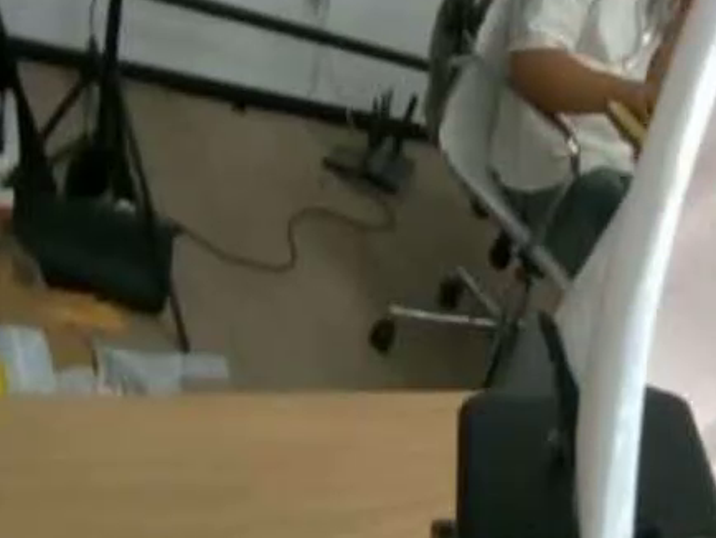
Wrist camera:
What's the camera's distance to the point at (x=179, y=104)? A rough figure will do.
roughly 3.01 m
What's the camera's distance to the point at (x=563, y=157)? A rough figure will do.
roughly 1.84 m
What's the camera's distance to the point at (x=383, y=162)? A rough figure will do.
roughly 3.17 m
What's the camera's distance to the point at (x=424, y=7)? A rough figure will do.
roughly 3.23 m
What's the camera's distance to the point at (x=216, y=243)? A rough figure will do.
roughly 2.48 m
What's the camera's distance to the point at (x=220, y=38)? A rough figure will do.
roughly 3.03 m
